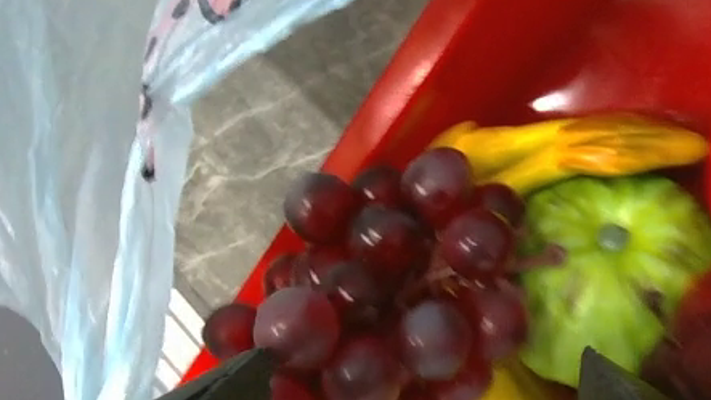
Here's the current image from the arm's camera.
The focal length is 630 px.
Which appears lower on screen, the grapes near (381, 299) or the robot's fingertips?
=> In the photo, the robot's fingertips appear lower than the grapes near (381, 299).
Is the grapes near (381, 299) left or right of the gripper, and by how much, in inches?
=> The lateral offset of the grapes near (381, 299) from the gripper fingertips is 0.4 in to the left.
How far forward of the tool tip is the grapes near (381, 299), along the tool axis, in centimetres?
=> The grapes near (381, 299) lies ahead of the gripper tips, along the gripper axis, by 2.1 cm.
